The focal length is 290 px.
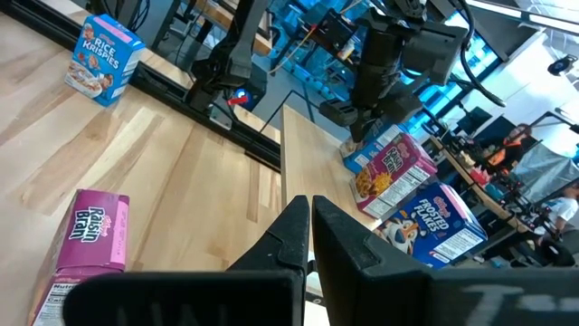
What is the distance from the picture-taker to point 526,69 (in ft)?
13.185

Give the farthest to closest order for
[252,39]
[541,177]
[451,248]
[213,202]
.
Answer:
[541,177] → [252,39] → [213,202] → [451,248]

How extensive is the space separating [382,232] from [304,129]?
248 millimetres

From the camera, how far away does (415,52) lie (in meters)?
0.394

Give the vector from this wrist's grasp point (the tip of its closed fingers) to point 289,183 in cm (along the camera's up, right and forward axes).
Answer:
(-1.2, -0.7, 27.8)

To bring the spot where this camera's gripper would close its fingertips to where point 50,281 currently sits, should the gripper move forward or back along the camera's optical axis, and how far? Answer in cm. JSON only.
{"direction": "forward", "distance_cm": 8.2}

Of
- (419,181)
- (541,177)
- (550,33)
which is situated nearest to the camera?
(419,181)

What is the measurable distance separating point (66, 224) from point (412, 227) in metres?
0.350

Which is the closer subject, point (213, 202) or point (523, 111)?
point (213, 202)

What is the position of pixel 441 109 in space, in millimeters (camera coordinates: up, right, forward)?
(798, 2418, 4576)

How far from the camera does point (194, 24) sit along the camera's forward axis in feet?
8.114

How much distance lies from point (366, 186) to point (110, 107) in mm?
448

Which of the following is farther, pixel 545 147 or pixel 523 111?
pixel 523 111

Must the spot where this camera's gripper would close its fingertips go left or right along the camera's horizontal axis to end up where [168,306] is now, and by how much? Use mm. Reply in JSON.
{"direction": "left", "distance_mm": 24}

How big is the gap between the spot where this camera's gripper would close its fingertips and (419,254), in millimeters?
282

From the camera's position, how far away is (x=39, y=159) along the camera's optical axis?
35.3 cm

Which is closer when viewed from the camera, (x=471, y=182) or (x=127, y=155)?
(x=127, y=155)

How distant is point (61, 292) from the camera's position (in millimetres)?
195

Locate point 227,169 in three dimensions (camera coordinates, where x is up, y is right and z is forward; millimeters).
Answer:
(-19, -117, 574)

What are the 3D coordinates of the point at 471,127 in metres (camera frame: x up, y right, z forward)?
(0.447, 2.524, 3.971)

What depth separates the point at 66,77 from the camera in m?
0.466

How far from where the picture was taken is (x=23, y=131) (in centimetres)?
36.5

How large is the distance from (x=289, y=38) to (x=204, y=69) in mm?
3413

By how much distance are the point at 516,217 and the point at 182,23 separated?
374.8 centimetres

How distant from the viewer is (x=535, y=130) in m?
3.472

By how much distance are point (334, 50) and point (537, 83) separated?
9.433ft

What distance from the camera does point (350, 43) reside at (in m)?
3.539
